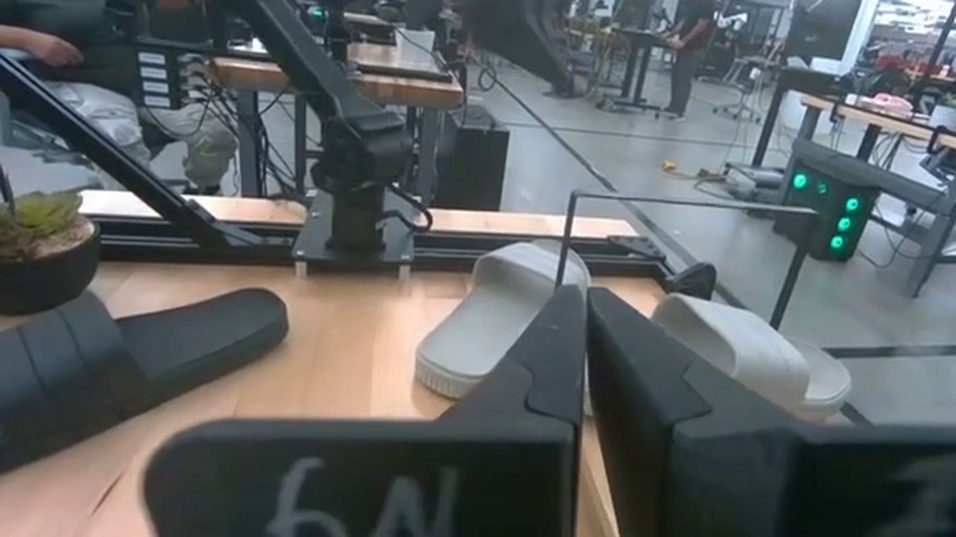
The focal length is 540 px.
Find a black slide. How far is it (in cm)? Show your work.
Location: (93, 368)
Edges: (105, 307), (151, 407)
Apparent size = sqrt((151 - 105)^2 + (407 - 307)^2) = 110 px
Physical size ≈ 7.4 cm
Distance from the camera = focal length * physical size / apparent size = 540 * 7.4 / 110 = 36.3 cm
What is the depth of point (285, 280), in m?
0.55
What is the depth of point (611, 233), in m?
0.76
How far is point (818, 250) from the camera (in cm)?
320.4
